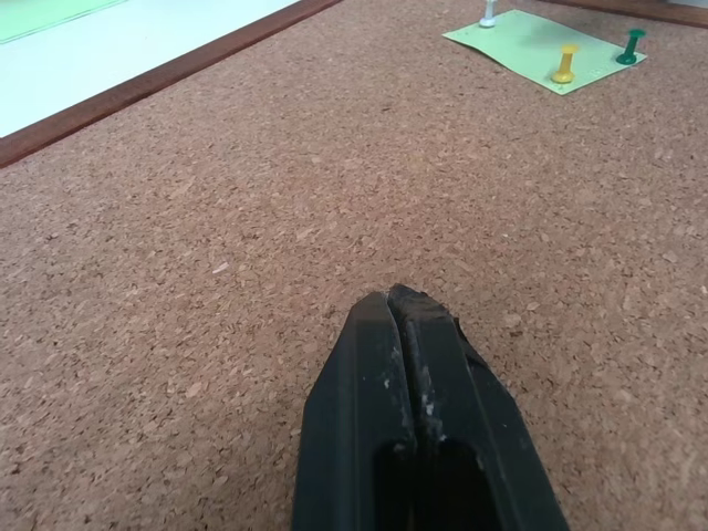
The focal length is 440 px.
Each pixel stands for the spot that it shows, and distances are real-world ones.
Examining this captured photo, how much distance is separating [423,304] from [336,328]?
0.025 metres

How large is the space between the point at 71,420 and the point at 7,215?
0.290ft

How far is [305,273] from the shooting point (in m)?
0.118

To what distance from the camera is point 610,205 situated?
127mm

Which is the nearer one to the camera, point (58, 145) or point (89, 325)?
point (89, 325)

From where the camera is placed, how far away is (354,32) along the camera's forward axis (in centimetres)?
21.8

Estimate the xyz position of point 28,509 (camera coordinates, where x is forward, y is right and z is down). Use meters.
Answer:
(0.085, -0.064, 0.048)

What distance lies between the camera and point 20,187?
0.153 m

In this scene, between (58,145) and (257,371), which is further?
(58,145)

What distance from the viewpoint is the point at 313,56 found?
20.3 centimetres

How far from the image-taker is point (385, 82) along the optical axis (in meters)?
0.183

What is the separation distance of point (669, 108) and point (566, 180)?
6.1 centimetres

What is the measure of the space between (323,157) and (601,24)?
0.160 meters

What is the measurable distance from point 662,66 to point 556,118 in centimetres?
6.3

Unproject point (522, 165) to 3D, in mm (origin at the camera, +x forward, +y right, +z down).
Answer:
(141, 55, -33)

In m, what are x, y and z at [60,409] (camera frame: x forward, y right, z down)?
(0.098, -0.066, 0.032)

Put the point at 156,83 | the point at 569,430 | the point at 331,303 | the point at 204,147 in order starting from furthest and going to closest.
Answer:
the point at 156,83 → the point at 204,147 → the point at 331,303 → the point at 569,430

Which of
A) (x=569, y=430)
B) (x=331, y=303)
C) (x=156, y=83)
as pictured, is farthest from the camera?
(x=156, y=83)

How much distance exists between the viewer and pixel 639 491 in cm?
7.9

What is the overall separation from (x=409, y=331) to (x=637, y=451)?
5.1cm

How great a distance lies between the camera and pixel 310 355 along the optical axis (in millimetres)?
102

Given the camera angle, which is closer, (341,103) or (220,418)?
(220,418)

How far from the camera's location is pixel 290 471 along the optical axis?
86 millimetres
